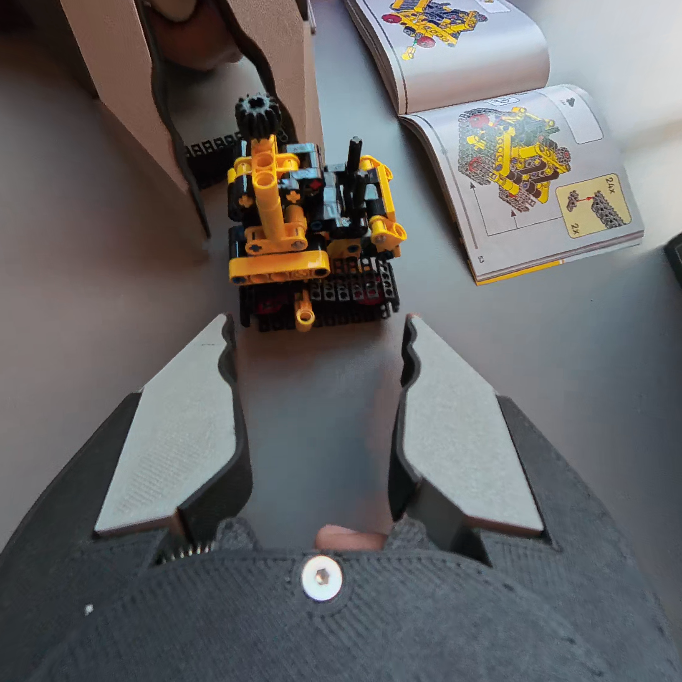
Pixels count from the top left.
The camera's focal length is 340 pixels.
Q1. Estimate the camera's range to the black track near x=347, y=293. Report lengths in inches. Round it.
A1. 6 inches

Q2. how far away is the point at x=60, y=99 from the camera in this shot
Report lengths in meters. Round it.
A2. 0.20 meters

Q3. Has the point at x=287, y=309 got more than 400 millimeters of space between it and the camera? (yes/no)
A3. no

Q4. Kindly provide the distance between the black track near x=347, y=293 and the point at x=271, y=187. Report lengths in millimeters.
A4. 57 millimeters

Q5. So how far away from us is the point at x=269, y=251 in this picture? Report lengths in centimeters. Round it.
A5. 13 centimeters

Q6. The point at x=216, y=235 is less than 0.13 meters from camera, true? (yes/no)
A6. no

